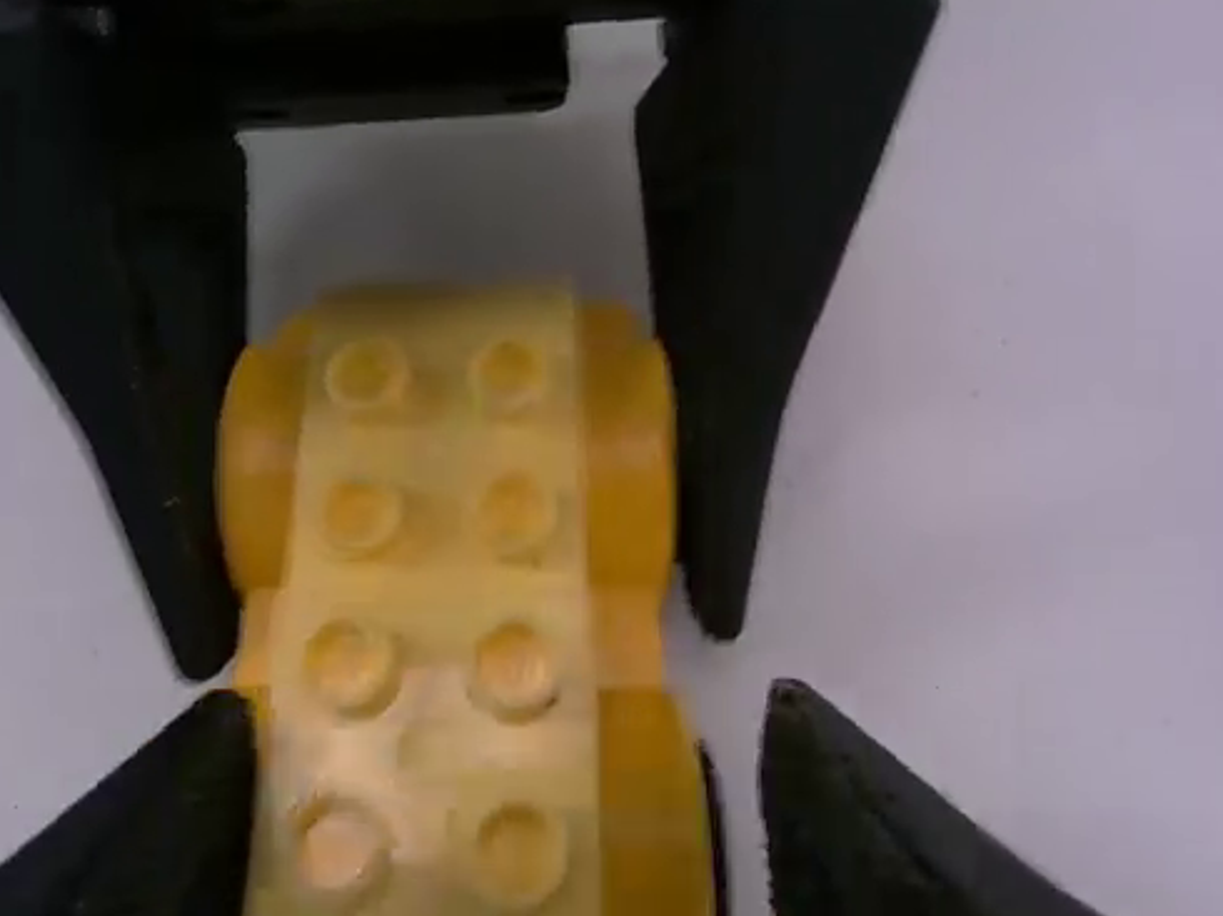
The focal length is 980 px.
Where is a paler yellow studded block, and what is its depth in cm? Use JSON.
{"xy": [450, 462], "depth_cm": 10.6}
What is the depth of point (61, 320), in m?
0.099
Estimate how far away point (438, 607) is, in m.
0.098
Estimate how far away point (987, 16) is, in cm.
19.0
